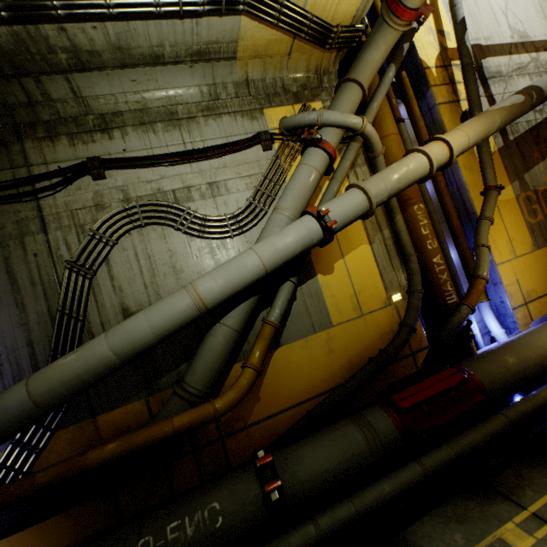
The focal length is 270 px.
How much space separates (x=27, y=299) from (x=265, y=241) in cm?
369

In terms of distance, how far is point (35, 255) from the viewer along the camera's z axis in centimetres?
421

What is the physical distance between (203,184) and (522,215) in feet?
24.8

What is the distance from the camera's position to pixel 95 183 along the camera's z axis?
455 centimetres

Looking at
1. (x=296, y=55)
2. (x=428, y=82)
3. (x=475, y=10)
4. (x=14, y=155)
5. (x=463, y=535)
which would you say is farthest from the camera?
(x=475, y=10)

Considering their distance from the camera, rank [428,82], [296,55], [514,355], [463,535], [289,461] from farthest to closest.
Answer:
[428,82] → [296,55] → [514,355] → [289,461] → [463,535]

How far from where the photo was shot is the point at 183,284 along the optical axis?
4.66m

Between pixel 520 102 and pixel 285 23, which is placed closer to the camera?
pixel 285 23

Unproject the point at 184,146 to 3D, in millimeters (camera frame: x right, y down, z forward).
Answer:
(-1625, -2309, 4977)

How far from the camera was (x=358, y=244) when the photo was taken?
5.53m

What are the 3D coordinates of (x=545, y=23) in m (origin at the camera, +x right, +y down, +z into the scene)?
(7.85, -7.21, 7.89)

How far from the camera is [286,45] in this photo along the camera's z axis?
5.02 meters

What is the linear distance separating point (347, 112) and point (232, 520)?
21.0 feet

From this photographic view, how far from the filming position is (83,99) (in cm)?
460

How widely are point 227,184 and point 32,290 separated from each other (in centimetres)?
351

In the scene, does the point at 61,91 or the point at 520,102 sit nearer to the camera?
the point at 61,91

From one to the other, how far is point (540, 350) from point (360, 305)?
119 inches

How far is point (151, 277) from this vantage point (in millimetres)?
4559

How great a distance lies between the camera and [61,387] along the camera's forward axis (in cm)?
306

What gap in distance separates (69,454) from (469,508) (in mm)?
5236

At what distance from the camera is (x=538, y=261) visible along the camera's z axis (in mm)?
6598

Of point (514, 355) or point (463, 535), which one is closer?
point (463, 535)

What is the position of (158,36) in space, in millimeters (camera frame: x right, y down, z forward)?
(-1745, -3601, 4152)
